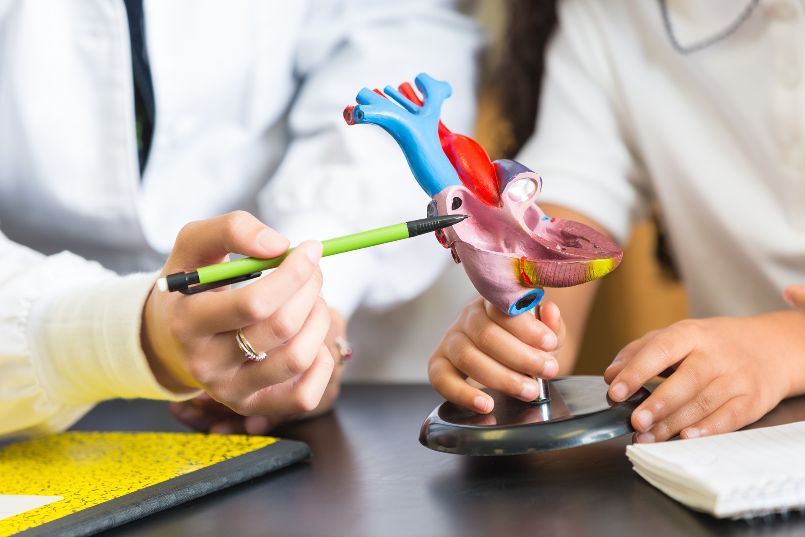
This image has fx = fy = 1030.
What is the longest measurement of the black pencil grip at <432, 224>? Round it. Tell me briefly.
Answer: Maybe 3 centimetres.
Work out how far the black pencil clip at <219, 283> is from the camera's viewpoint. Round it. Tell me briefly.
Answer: I'd say 46 centimetres.
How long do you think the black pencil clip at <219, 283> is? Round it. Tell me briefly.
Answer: I'd put the black pencil clip at <219, 283> at 4 centimetres.
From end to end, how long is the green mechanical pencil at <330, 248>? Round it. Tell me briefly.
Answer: around 14 centimetres
